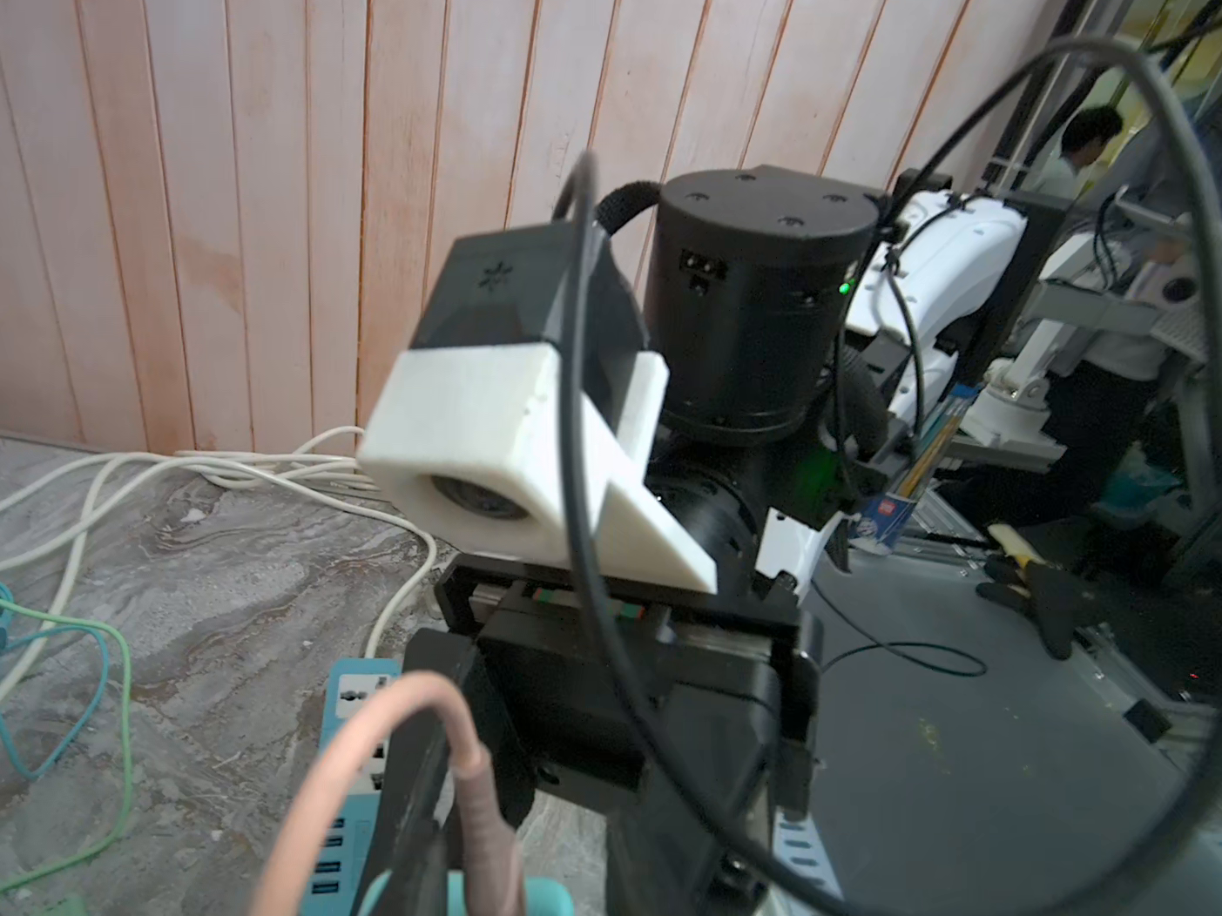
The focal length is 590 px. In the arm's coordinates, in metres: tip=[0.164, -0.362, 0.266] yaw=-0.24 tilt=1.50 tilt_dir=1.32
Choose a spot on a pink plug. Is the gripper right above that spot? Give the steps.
Pink plug: pixel (494, 874)
Where the gripper would land: below the image
Gap right in the image ≈ -0.006 m
Gap up in the image ≈ -0.002 m
Image right, in the arm's axes = (cos(yaw), sin(yaw)) = (cos(-0.24), sin(-0.24)) = (0.971, -0.238)
Image up, in the arm's axes = (-sin(yaw), cos(yaw)) = (0.238, 0.971)
Move = gap right * image right + gap up * image up = -0.006 * (0.971, -0.238) + (-0.002) * (0.238, 0.971) = (-0.006, -0.001) m
New position = tip + move = (0.164, -0.362) + (-0.006, -0.001) = (0.158, -0.363) m
Distance to move = sqrt((-0.006)^2 + (-0.001)^2) = 0.006 m
Lined up (within 0.02 m)? 0.006 < 0.02, so yes
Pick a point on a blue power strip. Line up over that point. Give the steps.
Blue power strip: pixel (331, 896)
Where the gripper would land: below the image
Gap right in the image ≈ -0.068 m
Gap up in the image ≈ 0.099 m
Image right, in the arm's axes = (cos(yaw), sin(yaw)) = (cos(-0.24), sin(-0.24)) = (0.971, -0.238)
Image up, in the arm's axes = (-sin(yaw), cos(yaw)) = (0.238, 0.971)
Move = gap right * image right + gap up * image up = -0.068 * (0.971, -0.238) + 0.099 * (0.238, 0.971) = (-0.042, 0.112) m
New position = tip + move = (0.164, -0.362) + (-0.042, 0.112) = (0.122, -0.250) m
Distance to move = sqrt((-0.042)^2 + 0.112^2) = 0.120 m
Lined up before moving (within 0.02 m)? 0.120 >= 0.02, so no
